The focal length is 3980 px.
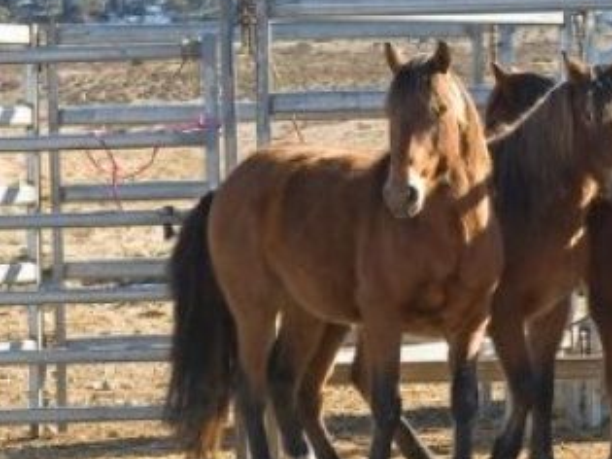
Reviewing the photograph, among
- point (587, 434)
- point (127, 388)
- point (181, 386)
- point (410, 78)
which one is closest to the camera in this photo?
point (410, 78)

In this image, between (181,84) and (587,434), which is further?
(181,84)

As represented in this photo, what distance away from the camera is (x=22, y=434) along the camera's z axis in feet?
66.3

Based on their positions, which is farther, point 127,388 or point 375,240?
point 127,388

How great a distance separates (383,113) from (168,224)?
246 cm

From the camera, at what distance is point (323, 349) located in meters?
16.5

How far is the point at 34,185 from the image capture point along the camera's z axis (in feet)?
66.1

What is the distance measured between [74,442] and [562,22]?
335 cm

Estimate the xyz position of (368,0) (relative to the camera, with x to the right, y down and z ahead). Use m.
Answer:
(0.25, -0.92, 16.12)

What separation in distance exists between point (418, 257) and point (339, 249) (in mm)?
767

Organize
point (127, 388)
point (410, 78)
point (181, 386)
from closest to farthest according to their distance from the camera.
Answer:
1. point (410, 78)
2. point (181, 386)
3. point (127, 388)

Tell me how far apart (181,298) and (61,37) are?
176 inches

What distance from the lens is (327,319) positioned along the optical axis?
15401mm

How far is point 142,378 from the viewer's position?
23.7 meters

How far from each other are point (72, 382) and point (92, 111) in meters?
4.01

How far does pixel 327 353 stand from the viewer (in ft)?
54.3

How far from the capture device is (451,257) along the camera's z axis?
14.1 metres

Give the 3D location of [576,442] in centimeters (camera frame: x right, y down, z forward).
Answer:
(128, 101, 1890)

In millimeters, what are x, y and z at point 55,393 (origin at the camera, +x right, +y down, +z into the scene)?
(-1366, 896, 21809)

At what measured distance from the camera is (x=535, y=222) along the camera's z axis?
14964mm

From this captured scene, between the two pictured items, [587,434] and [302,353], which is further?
[587,434]

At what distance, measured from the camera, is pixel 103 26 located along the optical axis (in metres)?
21.1

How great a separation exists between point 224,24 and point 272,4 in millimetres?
221
